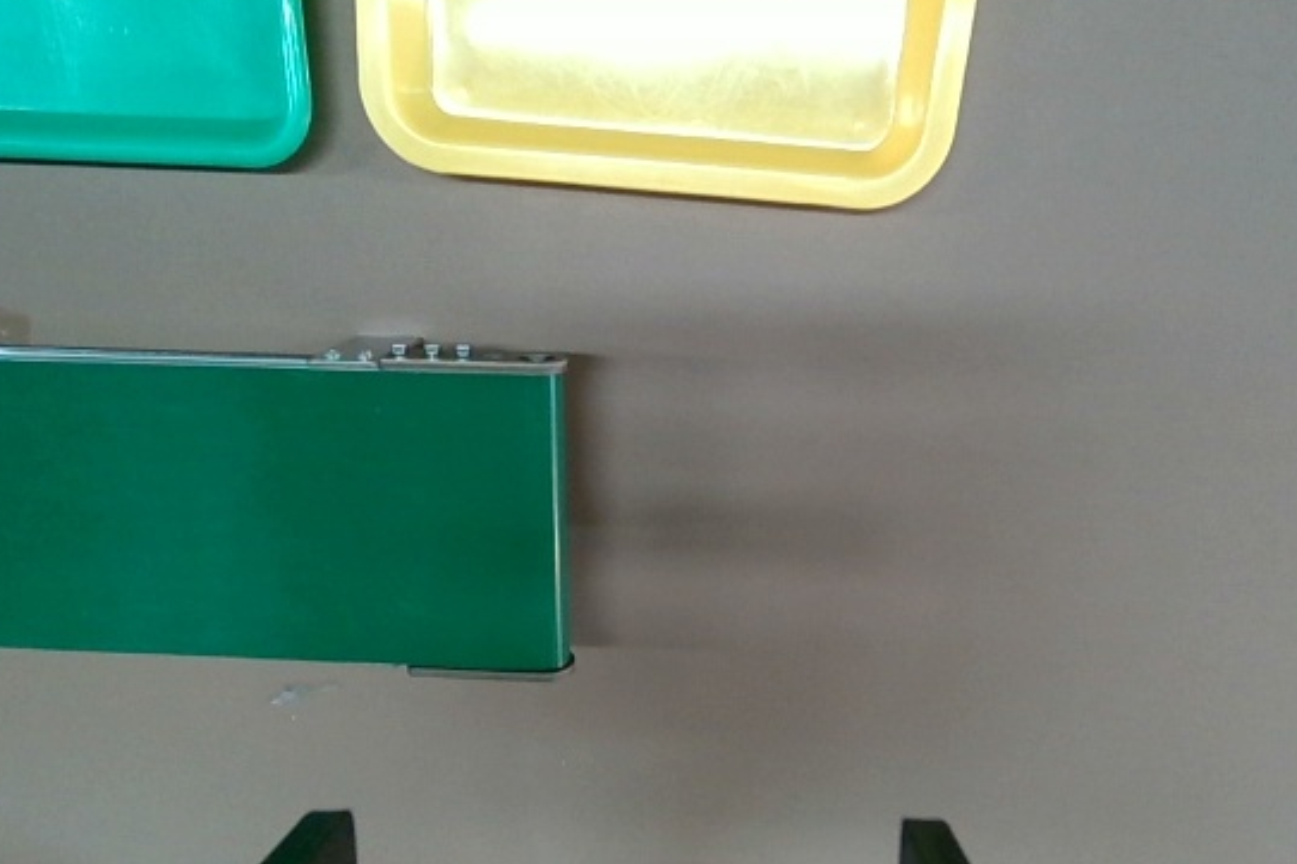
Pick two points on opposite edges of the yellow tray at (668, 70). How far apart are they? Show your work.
Actual size ≈ 26.6 cm
Edges: (360, 68), (965, 68)
Size in the image = 965 - 360 = 605 px
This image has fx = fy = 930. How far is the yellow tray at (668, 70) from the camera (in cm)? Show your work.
Depth = focal length · actual size / size in the image = 930 · 26.6 / 605 = 40.9 cm
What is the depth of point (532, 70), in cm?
42.9
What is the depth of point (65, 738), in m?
0.573
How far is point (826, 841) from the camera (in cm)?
57.7
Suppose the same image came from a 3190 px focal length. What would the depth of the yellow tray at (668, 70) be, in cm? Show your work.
Depth = focal length · actual size / size in the image = 3190 · 26.6 / 605 = 140.3 cm
